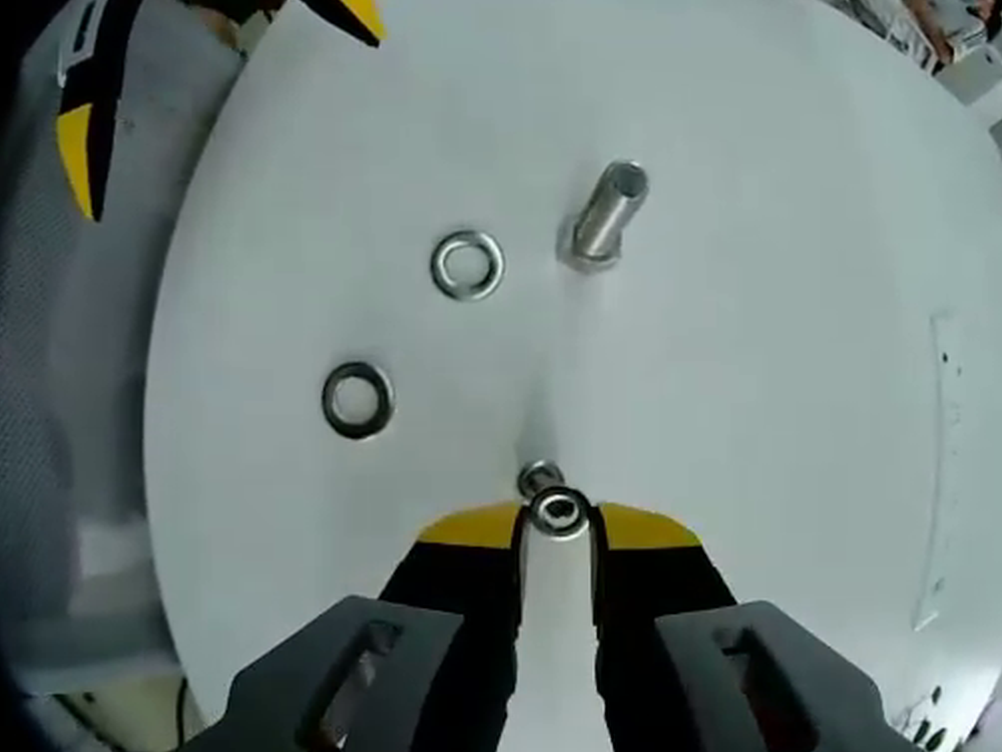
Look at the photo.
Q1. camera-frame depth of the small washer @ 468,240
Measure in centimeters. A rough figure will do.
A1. approximately 20 cm

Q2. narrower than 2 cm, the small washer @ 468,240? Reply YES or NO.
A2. NO

